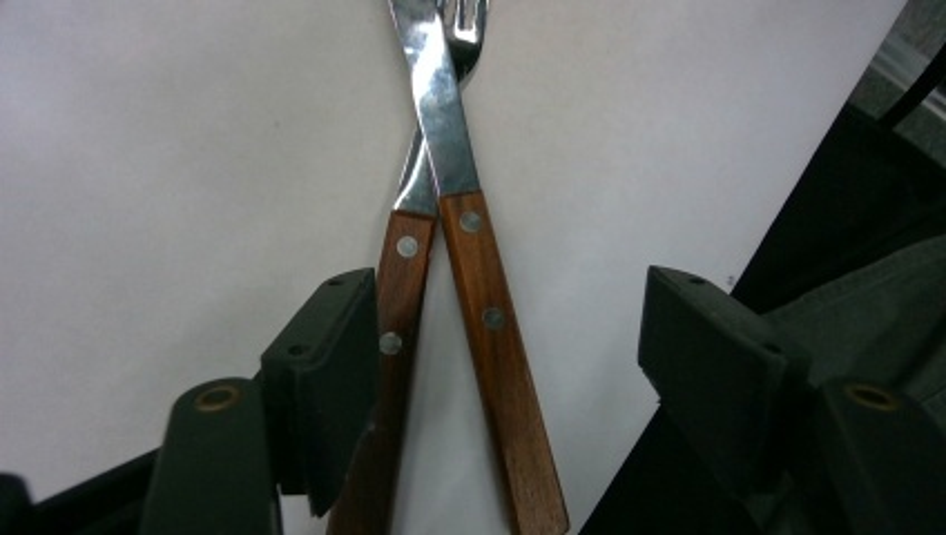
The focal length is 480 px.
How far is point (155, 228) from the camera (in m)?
0.135
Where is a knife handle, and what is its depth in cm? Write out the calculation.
Position in the image: (503, 375)
Edge pixels: (476, 371), (526, 358)
Span in the image = √((526 − 476)² + (371 − 358)²) = 52 px
Real span ≈ 1.4 cm
Distance = focal length × real span / span in the image = 480 × 1.4 / 52 = 12.9 cm
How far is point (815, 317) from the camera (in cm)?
21.5
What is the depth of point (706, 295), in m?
0.088
